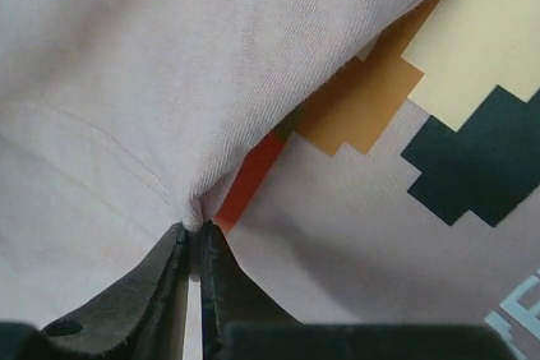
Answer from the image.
Counting only the direction the gripper points, the t-shirt at <91, 41> is ahead of the jaw tips by 0.065 m.
Relative to the end effector, the t-shirt at <91, 41> falls on the left.
